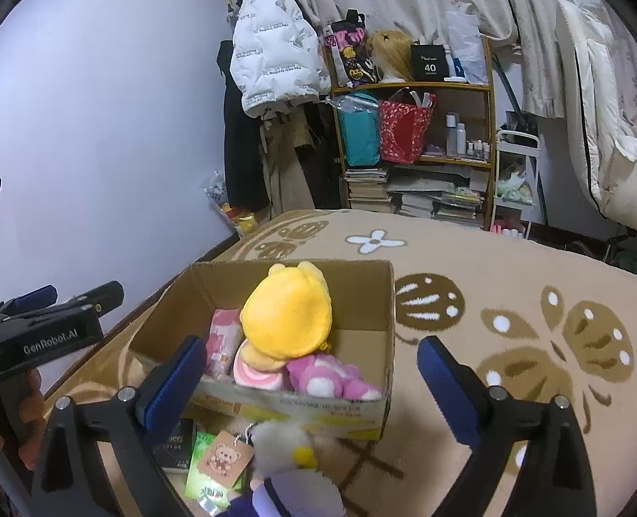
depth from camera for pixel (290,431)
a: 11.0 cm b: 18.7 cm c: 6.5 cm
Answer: b
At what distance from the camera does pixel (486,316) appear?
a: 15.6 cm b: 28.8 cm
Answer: b
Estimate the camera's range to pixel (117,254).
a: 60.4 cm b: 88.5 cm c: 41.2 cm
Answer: b
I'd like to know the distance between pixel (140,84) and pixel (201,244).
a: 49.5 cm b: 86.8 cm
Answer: b
